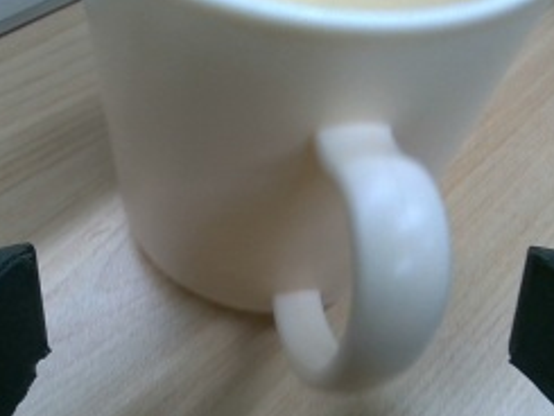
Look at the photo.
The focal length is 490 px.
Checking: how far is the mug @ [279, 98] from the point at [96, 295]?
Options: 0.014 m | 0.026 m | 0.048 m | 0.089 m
0.089 m
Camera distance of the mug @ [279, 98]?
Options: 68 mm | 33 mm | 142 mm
68 mm
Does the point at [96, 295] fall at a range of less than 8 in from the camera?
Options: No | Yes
Yes
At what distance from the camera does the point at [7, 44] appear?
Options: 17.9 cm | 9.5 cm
17.9 cm
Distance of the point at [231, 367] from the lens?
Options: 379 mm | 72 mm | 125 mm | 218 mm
125 mm
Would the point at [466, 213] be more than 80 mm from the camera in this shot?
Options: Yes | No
Yes
